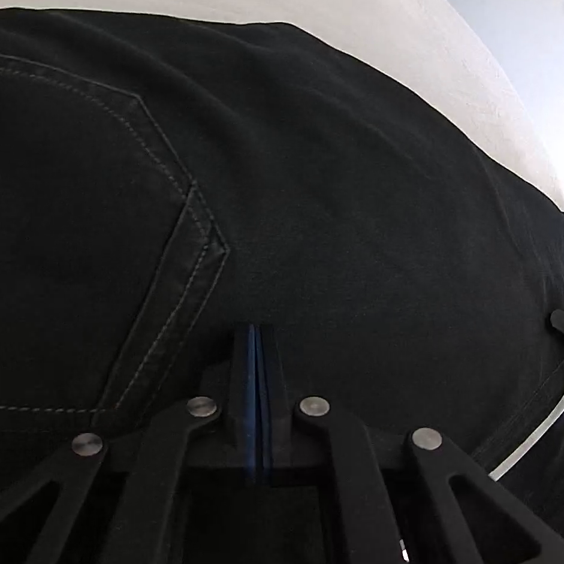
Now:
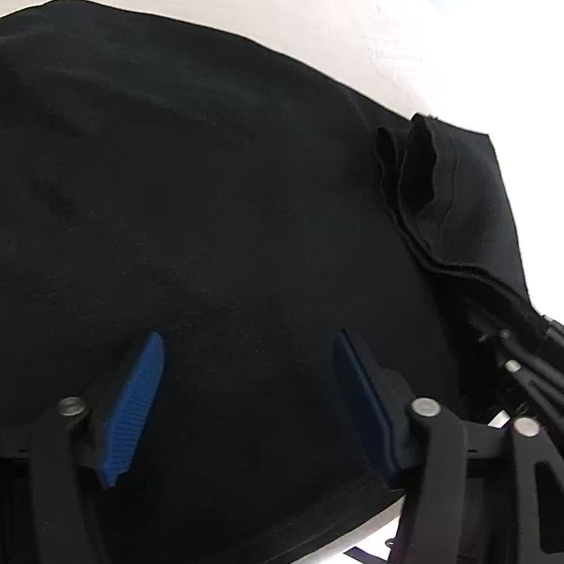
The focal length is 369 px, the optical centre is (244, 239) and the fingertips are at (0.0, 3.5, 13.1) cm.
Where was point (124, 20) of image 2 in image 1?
[335, 56]
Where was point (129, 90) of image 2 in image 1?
[364, 125]
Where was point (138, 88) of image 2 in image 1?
[368, 124]
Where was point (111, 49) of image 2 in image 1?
[339, 81]
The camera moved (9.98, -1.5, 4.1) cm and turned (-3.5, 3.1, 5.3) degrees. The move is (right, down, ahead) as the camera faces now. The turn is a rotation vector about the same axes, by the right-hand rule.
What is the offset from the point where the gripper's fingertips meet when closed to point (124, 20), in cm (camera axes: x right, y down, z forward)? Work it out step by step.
Match in image 1: (335, 56)
Lens distortion: too large to triangulate
Depth by eye ~ 16.2 cm
Right of the camera ~ -6.3 cm
Down from the camera ~ -11.6 cm
Offset = (right, down, depth) - fingertips = (-6.3, -11.6, 16.2) - (0.0, 3.5, 13.1) = (-6.3, -15.1, 3.1) cm
If I closed now, would that point be between the fingertips? no
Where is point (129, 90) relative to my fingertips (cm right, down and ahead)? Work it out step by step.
Match in image 1: (364, 125)
Lens distortion: too large to triangulate
Depth by eye ~ 14.3 cm
Right of the camera ~ -4.9 cm
Down from the camera ~ -6.4 cm
Offset = (right, down, depth) - fingertips = (-4.9, -6.4, 14.3) - (0.0, 3.5, 13.1) = (-4.9, -9.9, 1.2) cm
If I closed now, would that point be between the fingertips? no
